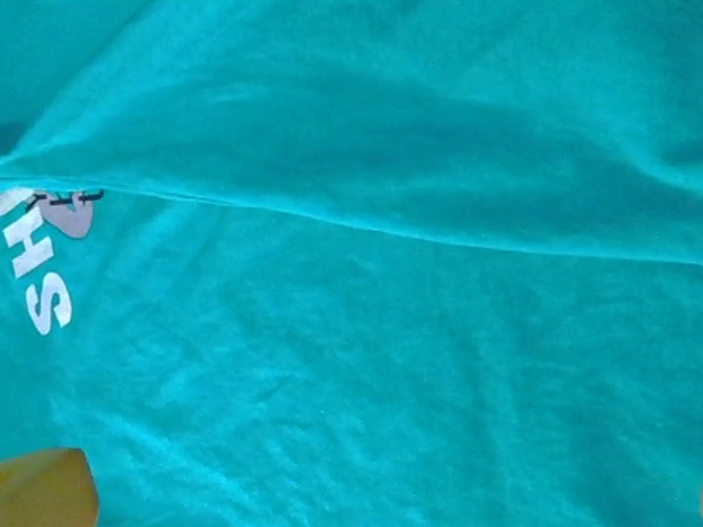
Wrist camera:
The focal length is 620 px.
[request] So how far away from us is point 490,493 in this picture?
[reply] around 0.205 meters
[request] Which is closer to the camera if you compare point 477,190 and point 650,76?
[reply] point 650,76
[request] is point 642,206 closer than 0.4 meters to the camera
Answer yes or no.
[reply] yes
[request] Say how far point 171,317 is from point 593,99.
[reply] around 0.192 meters
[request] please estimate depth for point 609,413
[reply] around 0.183 meters
